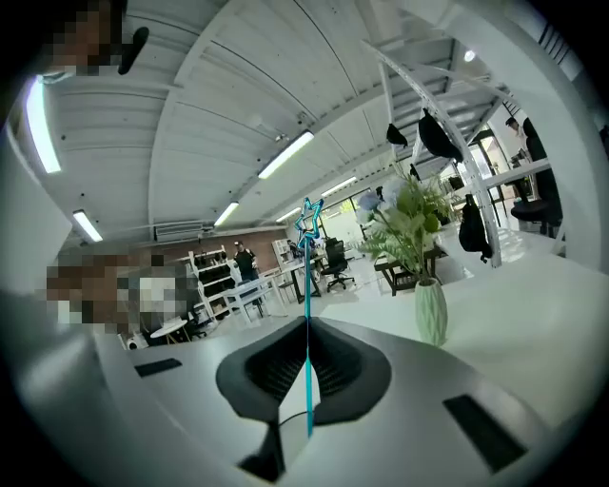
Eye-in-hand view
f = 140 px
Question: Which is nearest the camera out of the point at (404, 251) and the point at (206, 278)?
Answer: point at (404, 251)

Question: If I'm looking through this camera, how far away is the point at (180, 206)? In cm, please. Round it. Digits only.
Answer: 297

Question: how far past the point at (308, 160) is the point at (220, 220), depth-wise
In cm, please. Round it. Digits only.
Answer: 53

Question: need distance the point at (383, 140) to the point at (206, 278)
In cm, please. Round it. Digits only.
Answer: 663

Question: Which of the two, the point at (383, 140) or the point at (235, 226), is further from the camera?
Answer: point at (235, 226)

